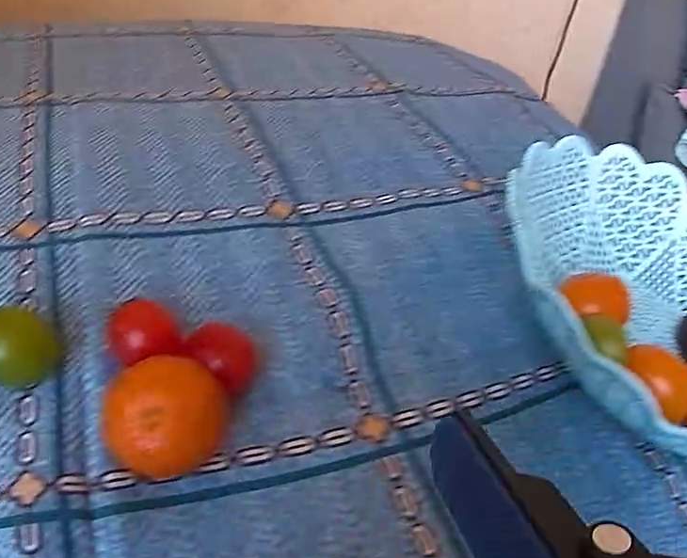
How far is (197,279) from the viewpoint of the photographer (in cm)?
24.4

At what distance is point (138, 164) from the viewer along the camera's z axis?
0.285m

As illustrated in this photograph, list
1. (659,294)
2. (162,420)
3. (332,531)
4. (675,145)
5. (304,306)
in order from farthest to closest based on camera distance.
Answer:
(675,145) > (659,294) > (304,306) > (332,531) > (162,420)

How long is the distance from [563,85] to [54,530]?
158.6 cm

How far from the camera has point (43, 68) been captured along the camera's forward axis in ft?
1.132

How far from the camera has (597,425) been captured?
9.45 inches

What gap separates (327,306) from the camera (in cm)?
25.1

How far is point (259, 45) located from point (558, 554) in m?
0.459

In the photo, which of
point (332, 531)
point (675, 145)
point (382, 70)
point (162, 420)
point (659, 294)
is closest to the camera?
point (162, 420)

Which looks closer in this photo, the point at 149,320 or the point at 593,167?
the point at 149,320

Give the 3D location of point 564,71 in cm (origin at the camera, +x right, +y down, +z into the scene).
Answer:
(61.6, -53.3, 140.8)

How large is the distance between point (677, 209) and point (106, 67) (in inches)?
15.76

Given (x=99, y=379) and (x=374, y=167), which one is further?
(x=374, y=167)

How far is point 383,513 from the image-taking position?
7.45 inches

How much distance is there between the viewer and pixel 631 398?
0.190m

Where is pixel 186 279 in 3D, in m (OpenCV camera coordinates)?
(-0.067, 0.001, 0.241)

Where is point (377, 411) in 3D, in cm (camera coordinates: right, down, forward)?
(1.4, 5.1, 22.0)

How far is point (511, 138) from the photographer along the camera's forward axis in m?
0.411

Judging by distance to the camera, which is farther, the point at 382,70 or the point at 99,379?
the point at 382,70

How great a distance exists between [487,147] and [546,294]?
0.205 meters

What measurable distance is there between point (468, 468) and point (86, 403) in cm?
14.1

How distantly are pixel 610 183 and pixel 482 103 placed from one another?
15.3cm

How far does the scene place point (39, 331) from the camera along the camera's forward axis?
0.580 ft
